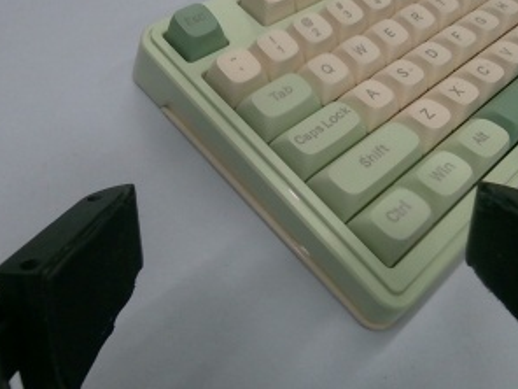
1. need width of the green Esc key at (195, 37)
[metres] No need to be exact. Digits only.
0.02
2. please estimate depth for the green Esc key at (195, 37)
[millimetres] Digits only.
142
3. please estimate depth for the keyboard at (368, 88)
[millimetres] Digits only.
142
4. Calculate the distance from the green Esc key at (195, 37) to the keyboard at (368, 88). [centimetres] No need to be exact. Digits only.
7
